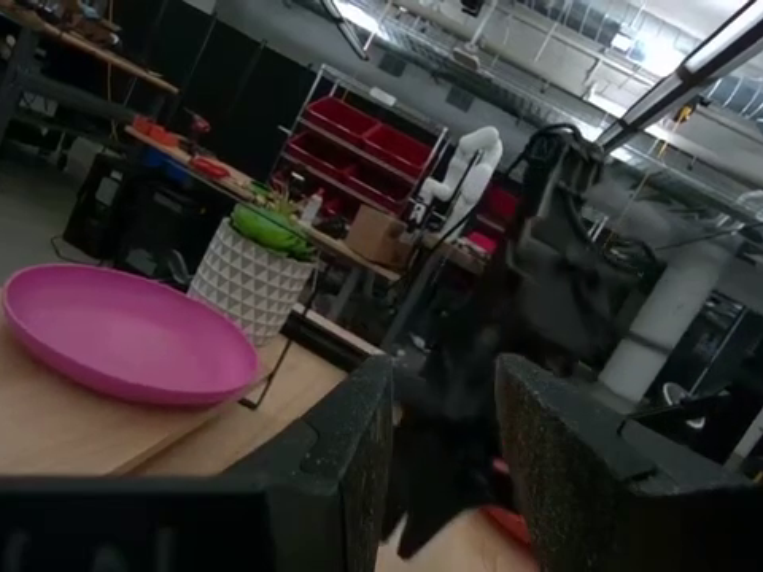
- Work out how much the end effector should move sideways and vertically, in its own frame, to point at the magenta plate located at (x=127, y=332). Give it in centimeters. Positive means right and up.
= -25.3, -13.3
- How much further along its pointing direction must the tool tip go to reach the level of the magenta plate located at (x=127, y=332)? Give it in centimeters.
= 31.2
